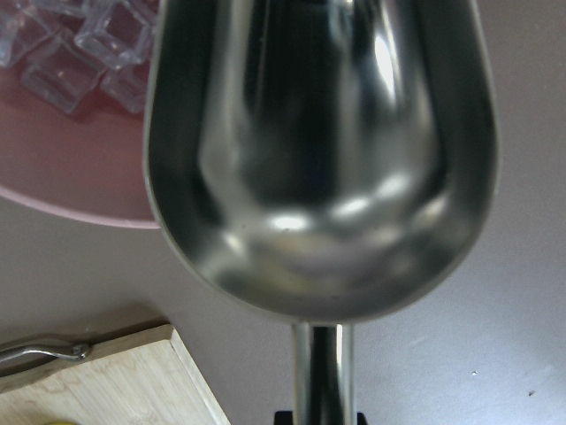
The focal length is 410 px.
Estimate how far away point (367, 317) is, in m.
0.12
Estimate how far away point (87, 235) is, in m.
0.26
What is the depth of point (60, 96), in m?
0.17
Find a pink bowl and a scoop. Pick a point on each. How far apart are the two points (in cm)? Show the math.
Pink bowl: at (72, 167), depth ≈ 15.8 cm
Scoop: at (321, 146), depth ≈ 12.9 cm
Gap in the image plane ≈ 9.4 cm
Depth gap = 15.8 - 12.9 = 2.9 cm
Total distance = √(gap in the image plane² + depth gap²) = √(9.4² + 2.9²) = 9.8 cm
